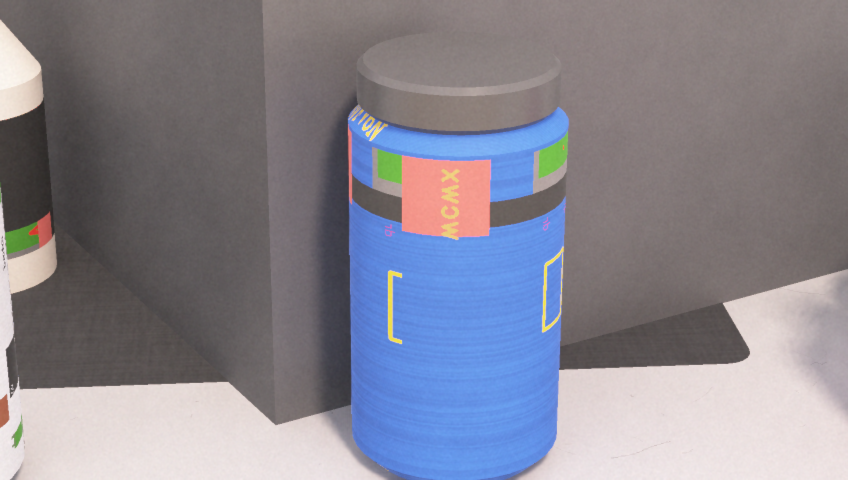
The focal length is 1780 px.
Operator: what depth is the spot at [456, 230] at
Robot: Roughly 541 mm
Operator: what depth is the spot at [153, 196] at
Robot: Roughly 680 mm
Operator: what depth is the spot at [425, 462] at
Robot: Roughly 574 mm
Operator: what depth is the jar at [456, 254] at
Robot: Roughly 544 mm
Operator: what depth is the spot at [245, 187] at
Robot: Roughly 603 mm
